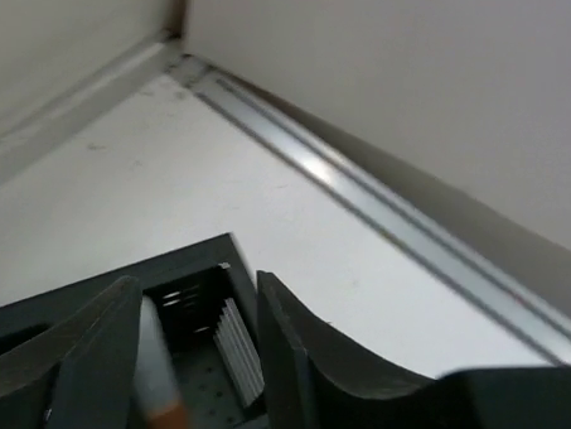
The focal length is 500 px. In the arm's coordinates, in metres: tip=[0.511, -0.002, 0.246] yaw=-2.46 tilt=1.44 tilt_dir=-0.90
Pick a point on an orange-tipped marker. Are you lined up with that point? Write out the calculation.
Orange-tipped marker: at (156, 389)
Spot straight below the gripper: (182, 404)
Error right in the picture ≈ -0.015 m
Error up in the picture ≈ 0.003 m
Picture right, in the arm's axes = (cos(yaw), sin(yaw)) = (cos(-2.46), sin(-2.46)) = (-0.777, -0.630)
Picture up, in the arm's axes = (-sin(yaw), cos(yaw)) = (0.630, -0.777)
Move = error right * picture right + error up * picture up = -0.015 * (-0.777, -0.630) + 0.003 * (0.630, -0.777) = (0.014, 0.007) m
New position = tip + move = (0.511, -0.002) + (0.014, 0.007) = (0.525, 0.005) m
Length of the move = sqrt(0.014^2 + 0.007^2) = 0.016 m
Lined up (within 0.02 m)? 0.016 < 0.02, so yes
